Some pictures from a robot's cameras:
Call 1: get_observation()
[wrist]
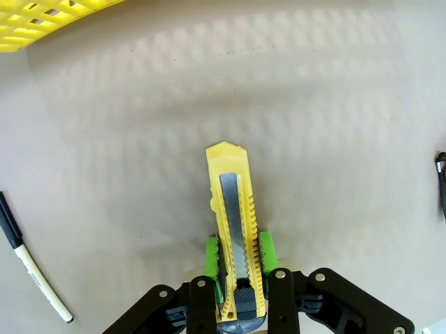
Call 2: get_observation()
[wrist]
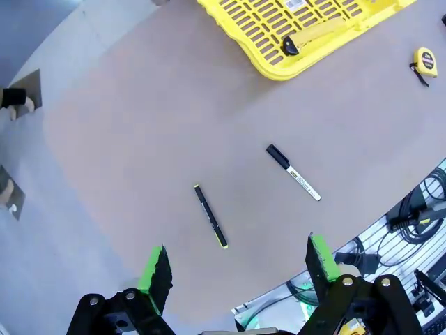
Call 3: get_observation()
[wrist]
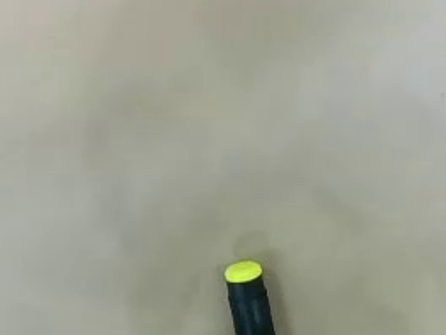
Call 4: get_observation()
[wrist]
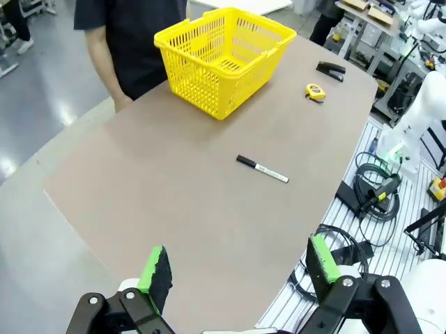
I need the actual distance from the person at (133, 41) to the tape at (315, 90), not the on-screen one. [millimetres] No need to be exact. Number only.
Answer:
623
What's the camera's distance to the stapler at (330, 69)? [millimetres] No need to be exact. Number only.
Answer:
863
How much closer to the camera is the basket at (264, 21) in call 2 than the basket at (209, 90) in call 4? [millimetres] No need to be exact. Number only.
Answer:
187
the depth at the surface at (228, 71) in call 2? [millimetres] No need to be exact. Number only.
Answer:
427
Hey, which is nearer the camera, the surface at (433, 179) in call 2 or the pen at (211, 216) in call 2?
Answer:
pen at (211, 216) in call 2
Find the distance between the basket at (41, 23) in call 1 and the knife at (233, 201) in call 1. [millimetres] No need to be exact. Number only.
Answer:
160
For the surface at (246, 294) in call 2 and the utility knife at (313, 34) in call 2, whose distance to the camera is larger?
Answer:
surface at (246, 294) in call 2
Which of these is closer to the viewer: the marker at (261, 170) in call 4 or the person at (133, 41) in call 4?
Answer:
marker
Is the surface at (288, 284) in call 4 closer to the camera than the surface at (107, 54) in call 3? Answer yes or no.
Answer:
No.
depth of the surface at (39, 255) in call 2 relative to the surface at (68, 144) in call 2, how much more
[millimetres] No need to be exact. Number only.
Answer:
961
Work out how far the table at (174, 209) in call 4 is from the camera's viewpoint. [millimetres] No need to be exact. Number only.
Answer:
529
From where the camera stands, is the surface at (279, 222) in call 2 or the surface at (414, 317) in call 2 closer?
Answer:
surface at (414, 317) in call 2
